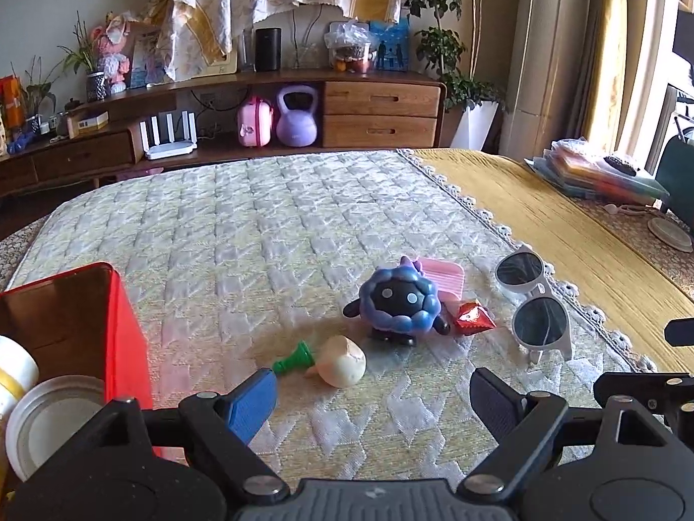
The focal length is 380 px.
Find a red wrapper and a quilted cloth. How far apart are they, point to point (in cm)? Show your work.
Red wrapper: pixel (471, 317), depth ~ 23.7 cm
Quilted cloth: pixel (257, 229), depth ~ 34.7 cm
Gap in the image plane ~ 18.9 cm
Depth gap = 34.7 - 23.7 = 11.0 cm
Straight-line distance = sqrt(gap in the image plane**2 + depth gap**2) = sqrt(18.9**2 + 11.0**2) = 21.9 cm
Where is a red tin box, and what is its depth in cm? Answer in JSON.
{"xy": [121, 320], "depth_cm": 17.1}
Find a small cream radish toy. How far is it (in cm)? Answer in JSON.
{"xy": [345, 361], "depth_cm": 20.1}
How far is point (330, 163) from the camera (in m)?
0.495
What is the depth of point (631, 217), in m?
0.479
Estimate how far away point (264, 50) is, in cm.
141.3
